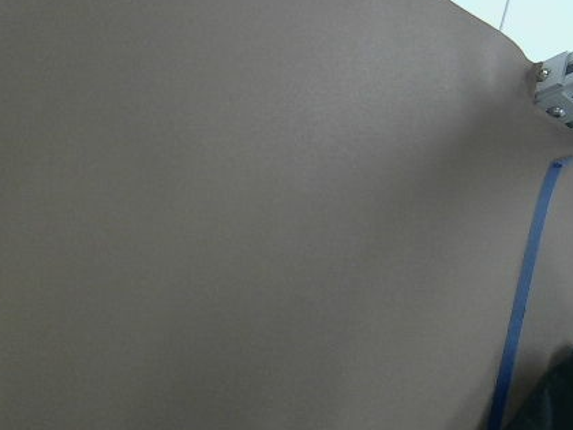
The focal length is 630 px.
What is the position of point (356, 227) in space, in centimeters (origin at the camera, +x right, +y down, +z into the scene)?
(3.7, 0.6, 33.3)

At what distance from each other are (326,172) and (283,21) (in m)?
0.083

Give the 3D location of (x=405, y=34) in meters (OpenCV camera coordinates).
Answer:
(0.070, -0.106, 0.369)

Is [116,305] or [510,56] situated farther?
[510,56]

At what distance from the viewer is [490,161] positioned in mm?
383

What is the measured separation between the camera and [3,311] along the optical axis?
0.836ft

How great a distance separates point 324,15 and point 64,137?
0.154m

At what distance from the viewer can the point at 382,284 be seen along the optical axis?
13.16 inches

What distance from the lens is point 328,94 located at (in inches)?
13.32

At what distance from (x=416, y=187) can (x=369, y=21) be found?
3.91 inches

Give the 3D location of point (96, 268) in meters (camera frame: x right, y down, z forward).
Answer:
(-0.079, 0.022, 0.273)

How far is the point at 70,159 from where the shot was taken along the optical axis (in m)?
0.275

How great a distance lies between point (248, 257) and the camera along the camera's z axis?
0.996ft

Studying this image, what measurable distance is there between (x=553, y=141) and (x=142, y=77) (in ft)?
0.878

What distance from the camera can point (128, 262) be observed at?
0.914 feet

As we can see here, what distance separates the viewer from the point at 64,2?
28.5cm

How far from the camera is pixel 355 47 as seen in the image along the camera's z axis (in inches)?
13.85

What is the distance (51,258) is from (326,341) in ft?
0.437

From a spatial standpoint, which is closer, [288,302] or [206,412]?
[206,412]

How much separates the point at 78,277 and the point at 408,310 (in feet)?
0.554

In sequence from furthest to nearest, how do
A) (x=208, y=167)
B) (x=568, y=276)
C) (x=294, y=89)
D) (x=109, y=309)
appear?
(x=568, y=276) > (x=294, y=89) > (x=208, y=167) > (x=109, y=309)

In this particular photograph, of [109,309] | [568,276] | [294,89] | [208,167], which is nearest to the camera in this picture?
[109,309]

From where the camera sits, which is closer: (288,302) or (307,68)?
(288,302)
